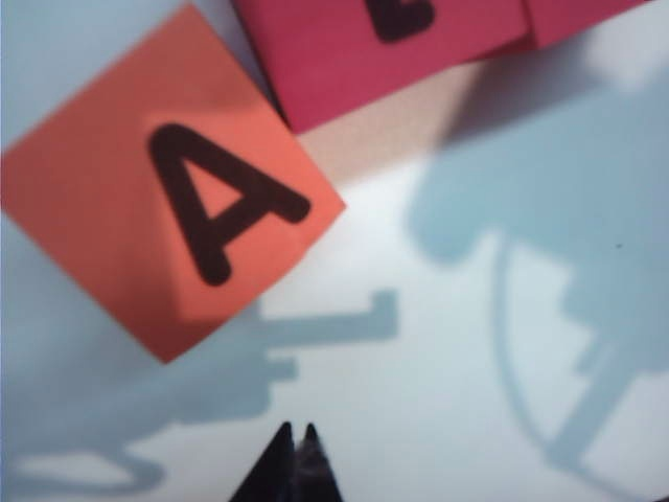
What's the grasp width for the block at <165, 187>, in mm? 53
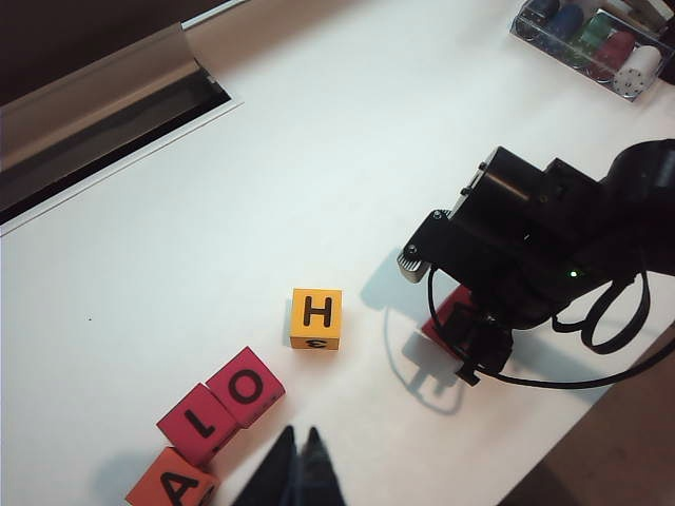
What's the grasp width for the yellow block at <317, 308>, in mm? 49
